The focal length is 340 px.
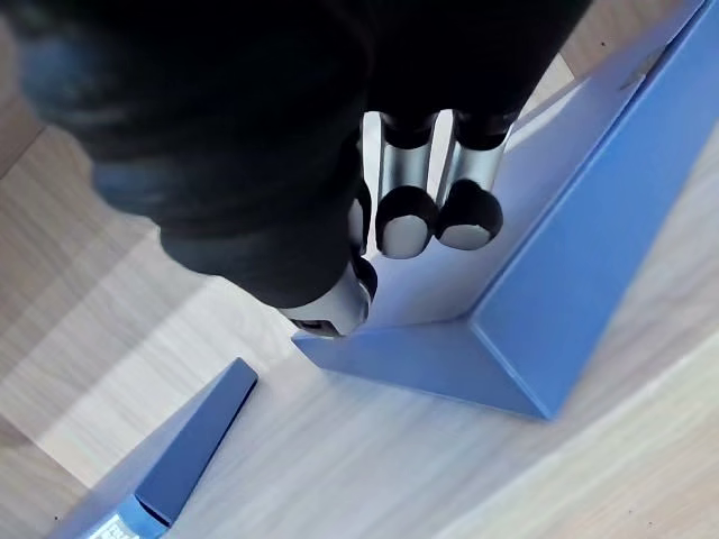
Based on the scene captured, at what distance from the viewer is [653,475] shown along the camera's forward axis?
89 millimetres

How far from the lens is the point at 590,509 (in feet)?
0.301

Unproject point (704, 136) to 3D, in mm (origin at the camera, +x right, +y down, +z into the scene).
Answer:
(166, -69, 152)

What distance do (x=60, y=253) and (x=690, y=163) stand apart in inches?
20.79

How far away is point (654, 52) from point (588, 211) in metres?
0.130

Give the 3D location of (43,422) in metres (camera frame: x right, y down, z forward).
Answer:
(-0.382, 0.174, 0.414)

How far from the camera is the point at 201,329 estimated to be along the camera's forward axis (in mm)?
405

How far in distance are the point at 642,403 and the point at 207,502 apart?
9.52 inches

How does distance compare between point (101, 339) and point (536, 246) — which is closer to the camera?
point (536, 246)

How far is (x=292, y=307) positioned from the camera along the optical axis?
87 millimetres

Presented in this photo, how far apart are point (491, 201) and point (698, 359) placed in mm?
72

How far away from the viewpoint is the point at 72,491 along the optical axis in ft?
1.326

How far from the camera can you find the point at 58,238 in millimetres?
373

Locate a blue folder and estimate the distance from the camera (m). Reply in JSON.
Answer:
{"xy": [584, 258], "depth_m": 0.117}

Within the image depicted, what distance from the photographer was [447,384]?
0.139 meters

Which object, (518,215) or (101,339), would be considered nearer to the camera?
(518,215)

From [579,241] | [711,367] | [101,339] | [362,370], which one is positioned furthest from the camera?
[101,339]

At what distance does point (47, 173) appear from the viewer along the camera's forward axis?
35.6 cm
